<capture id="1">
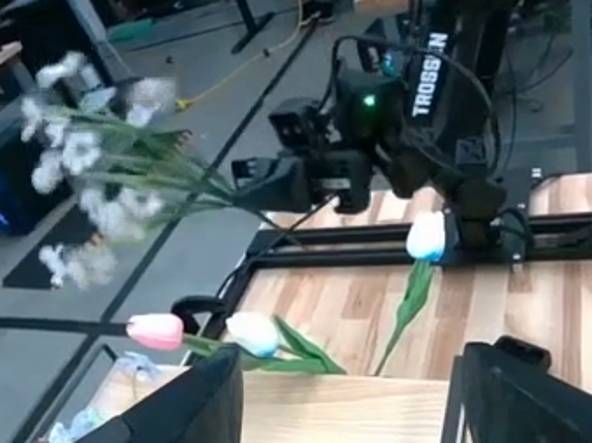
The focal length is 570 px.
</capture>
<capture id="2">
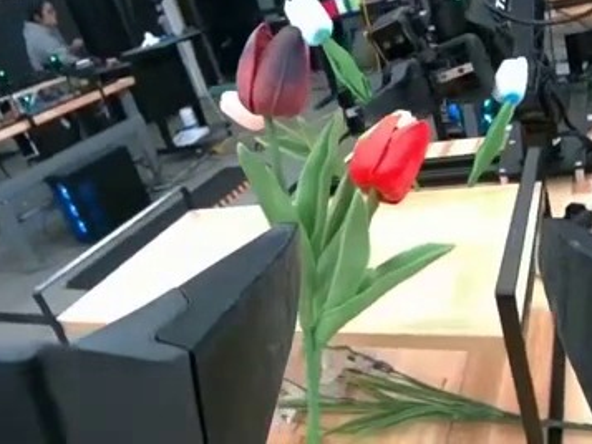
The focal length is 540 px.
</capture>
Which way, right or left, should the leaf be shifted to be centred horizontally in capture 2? Left.
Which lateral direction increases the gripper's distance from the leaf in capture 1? Left.
